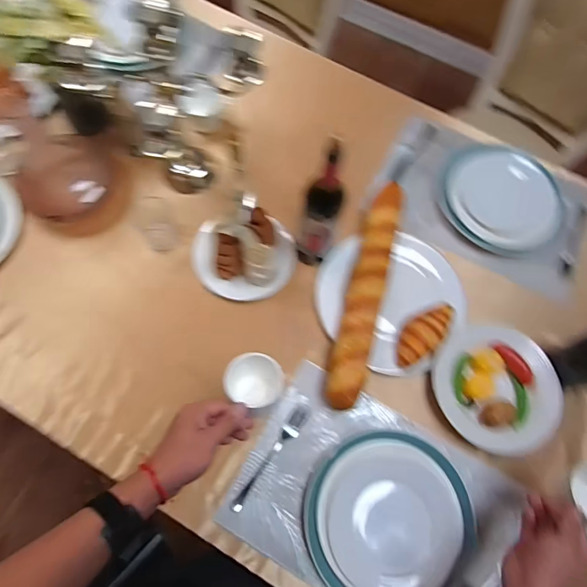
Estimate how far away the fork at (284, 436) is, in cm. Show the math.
Edges: (306, 405), (236, 512)
Real size ≈ 21.9 cm
Size in the image = √((306 - 236)² + (512 - 405)²) = 128 px
Focal length ≈ 420 px
Depth = focal length · real size / size in the image = 420 · 21.9 / 128 = 71.9 cm
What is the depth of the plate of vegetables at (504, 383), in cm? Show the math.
Edges: (432, 390), (563, 390)
Real size ≈ 23.8 cm
Size in the image = 563 - 432 = 131 px
Depth = focal length · real size / size in the image = 420 · 23.8 / 131 = 76.3 cm
